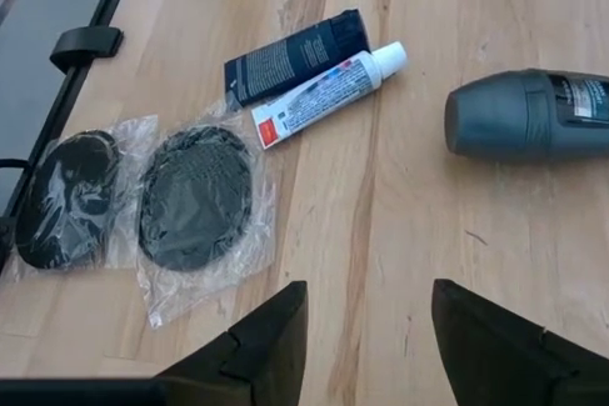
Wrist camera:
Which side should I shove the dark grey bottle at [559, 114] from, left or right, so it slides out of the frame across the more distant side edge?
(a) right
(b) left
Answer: a
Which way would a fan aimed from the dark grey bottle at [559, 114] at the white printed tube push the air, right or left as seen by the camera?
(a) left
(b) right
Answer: a
